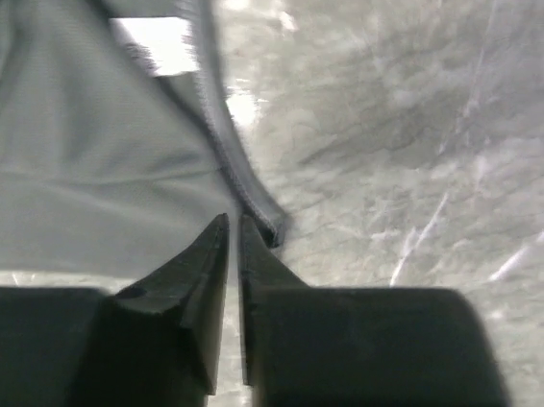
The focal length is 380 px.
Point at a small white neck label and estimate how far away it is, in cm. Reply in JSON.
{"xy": [158, 41], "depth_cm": 15.1}
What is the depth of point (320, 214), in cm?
18.1
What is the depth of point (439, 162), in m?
0.157
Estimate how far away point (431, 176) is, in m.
0.161
